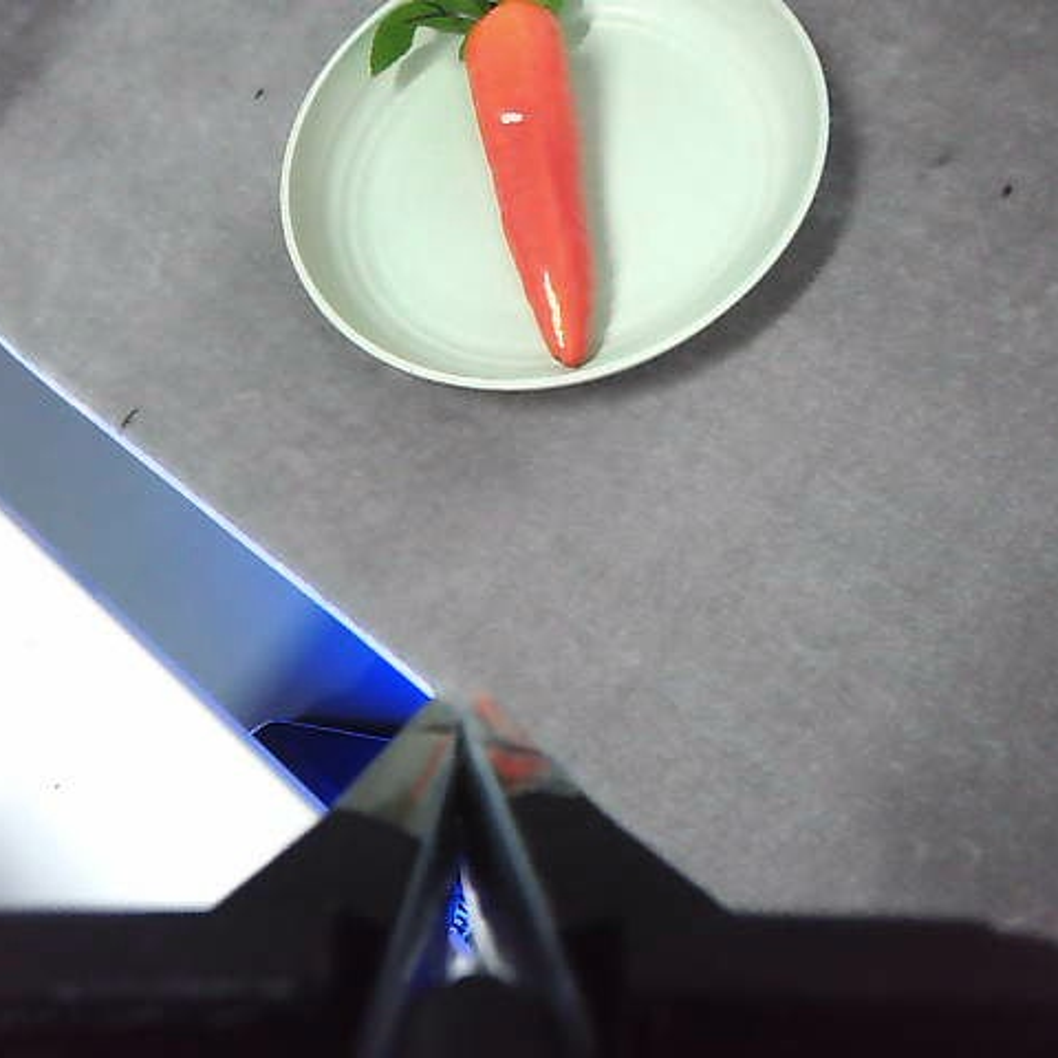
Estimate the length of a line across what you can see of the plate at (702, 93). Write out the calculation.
Actual size ≈ 19.3 cm
Edges: (281, 195), (812, 195)
Size in the image = 812 - 281 = 531 px
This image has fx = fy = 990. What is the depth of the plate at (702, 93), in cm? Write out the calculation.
Distance from the camera = focal length * actual size / size in the image = 990 * 19.3 / 531 = 36.0 cm
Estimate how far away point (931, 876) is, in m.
0.278
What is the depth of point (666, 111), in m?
0.380
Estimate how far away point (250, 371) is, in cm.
38.7
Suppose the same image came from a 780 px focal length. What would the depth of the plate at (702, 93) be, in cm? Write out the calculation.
Distance from the camera = focal length * actual size / size in the image = 780 * 19.3 / 531 = 28.4 cm
